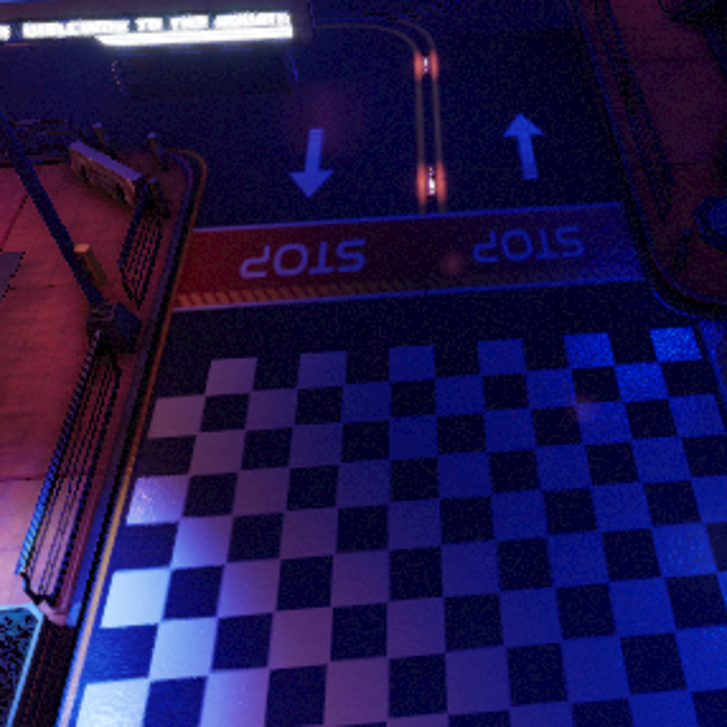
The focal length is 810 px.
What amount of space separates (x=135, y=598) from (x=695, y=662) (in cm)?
908

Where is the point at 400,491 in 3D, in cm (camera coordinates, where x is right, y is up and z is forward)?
(78, -228, 1491)

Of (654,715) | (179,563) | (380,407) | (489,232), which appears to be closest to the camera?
(654,715)

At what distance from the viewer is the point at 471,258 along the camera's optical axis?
18508 mm

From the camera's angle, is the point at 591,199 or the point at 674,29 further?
the point at 674,29

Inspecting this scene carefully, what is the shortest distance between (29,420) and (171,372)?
2.65 metres

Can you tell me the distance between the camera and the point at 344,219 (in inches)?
784

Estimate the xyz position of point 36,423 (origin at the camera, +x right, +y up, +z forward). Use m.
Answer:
(-5.98, -1.07, 16.92)

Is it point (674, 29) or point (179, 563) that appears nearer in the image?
point (179, 563)

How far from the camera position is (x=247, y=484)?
15528mm

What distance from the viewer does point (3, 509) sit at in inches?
620

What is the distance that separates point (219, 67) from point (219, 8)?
3.12ft

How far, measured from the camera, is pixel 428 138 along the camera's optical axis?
852 inches

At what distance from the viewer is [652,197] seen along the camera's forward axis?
18.8 m

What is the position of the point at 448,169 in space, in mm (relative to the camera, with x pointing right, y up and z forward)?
(2303, 5048, 20693)

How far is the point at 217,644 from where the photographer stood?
1370 cm

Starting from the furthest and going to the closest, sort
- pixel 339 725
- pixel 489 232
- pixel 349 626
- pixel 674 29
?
pixel 674 29 > pixel 489 232 > pixel 349 626 > pixel 339 725

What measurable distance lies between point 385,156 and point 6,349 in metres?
9.80

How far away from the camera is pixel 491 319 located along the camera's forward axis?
17227 millimetres

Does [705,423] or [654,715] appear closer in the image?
[654,715]

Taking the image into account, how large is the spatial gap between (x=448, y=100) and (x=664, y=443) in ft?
41.0

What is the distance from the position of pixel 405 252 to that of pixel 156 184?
19.4 ft

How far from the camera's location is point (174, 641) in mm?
13860
